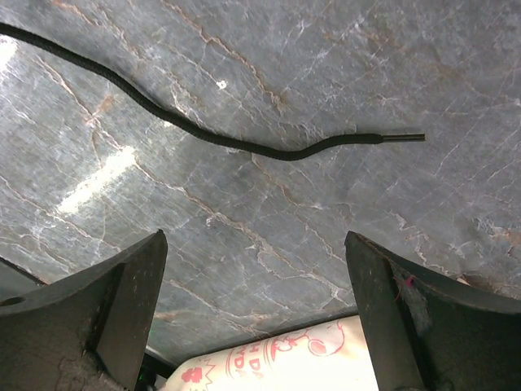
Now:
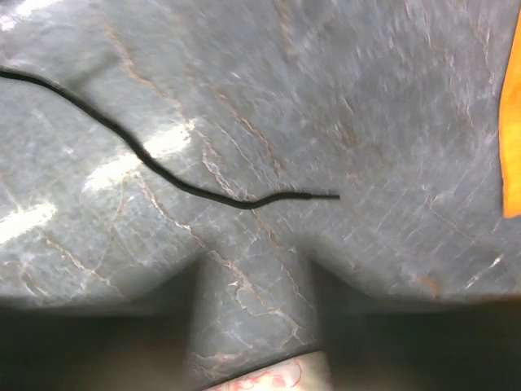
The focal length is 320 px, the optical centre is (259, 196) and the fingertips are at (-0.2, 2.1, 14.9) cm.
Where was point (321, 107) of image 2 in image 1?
out of view
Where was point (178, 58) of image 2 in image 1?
out of view
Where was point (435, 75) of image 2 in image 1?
out of view
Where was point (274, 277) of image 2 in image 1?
[299, 238]
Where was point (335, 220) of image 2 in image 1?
[372, 165]
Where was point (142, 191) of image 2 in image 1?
[118, 152]
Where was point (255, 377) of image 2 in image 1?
[293, 339]
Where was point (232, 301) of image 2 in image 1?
[254, 265]
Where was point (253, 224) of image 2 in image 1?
[259, 179]
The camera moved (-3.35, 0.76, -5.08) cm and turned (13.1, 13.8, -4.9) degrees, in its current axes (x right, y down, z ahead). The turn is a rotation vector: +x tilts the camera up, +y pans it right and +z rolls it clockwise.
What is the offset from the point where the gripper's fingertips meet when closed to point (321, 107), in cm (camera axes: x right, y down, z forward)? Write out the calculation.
Match in image 1: out of view, so can't triangulate
Depth by eye ≈ 17.0 cm
Right of the camera = (x − centre x) × depth / focal length = (321 − 259) × 17.0 / 320 = 3.3 cm
Down from the camera = (y − centre y) × depth / focal length = (107 − 196) × 17.0 / 320 = -4.7 cm
From the fingertips = (right, down, depth) − fingertips = (3.3, -4.7, 17.0) − (-0.2, 2.1, 14.9) = (3.5, -6.8, 2.1) cm
Between the fingers? no
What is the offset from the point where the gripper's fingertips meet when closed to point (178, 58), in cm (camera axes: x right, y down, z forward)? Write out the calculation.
Match in image 1: out of view, so can't triangulate
Depth by eye ≈ 15.5 cm
Right of the camera = (x − centre x) × depth / focal length = (178 − 259) × 15.5 / 320 = -3.9 cm
Down from the camera = (y − centre y) × depth / focal length = (58 − 196) × 15.5 / 320 = -6.7 cm
From the fingertips = (right, down, depth) − fingertips = (-3.9, -6.7, 15.5) − (-0.2, 2.1, 14.9) = (-3.7, -8.8, 0.6) cm
Between the fingers? no
